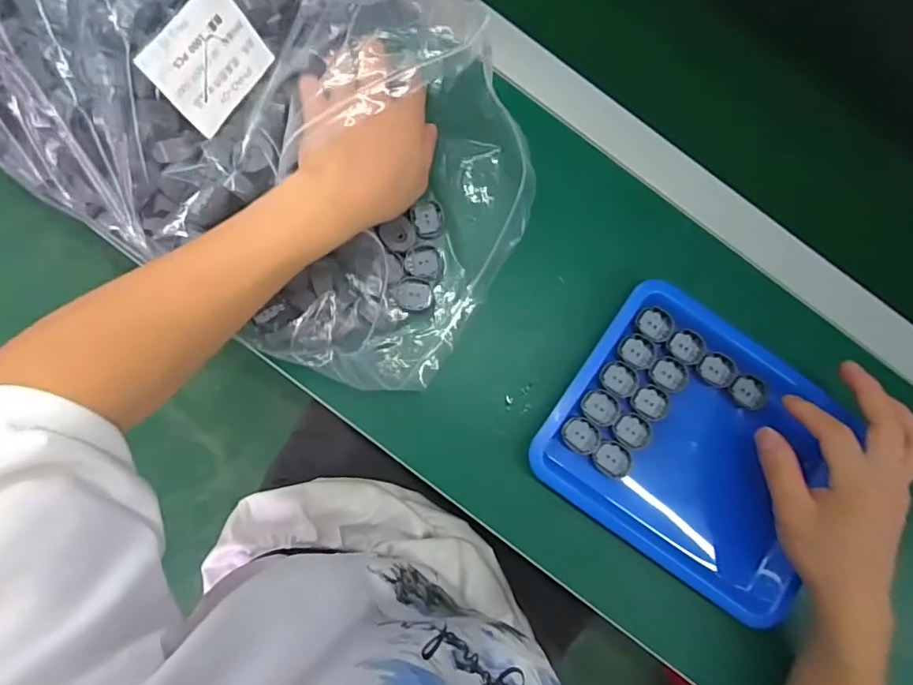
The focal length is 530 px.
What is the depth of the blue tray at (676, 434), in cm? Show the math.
Edges: (549, 413), (799, 587)
Actual span ~ 22.5 cm
Apparent span = sqrt((799 - 549)**2 + (587 - 413)**2) = 305 px
Distance from the camera = focal length * actual span / apparent span = 530 * 22.5 / 305 = 39.1 cm
